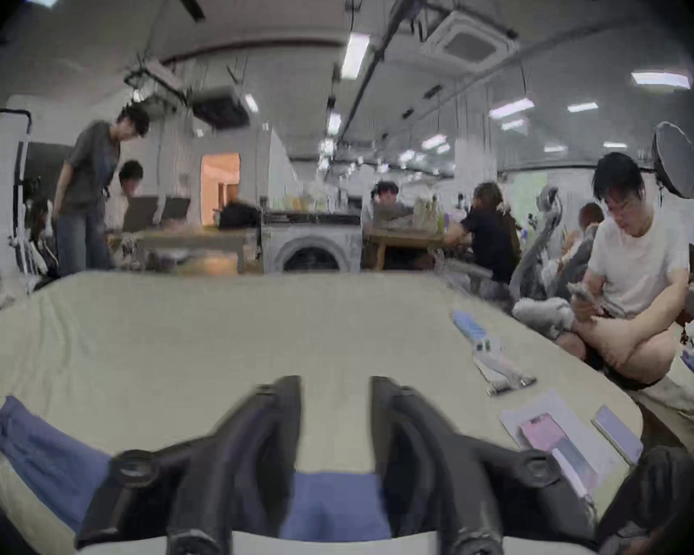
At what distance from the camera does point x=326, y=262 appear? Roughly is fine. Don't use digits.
one thousand three hundred eighty-three millimetres

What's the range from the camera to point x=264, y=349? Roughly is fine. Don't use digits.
five hundred nine millimetres

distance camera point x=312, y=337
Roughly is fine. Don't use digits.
five hundred eighty-nine millimetres

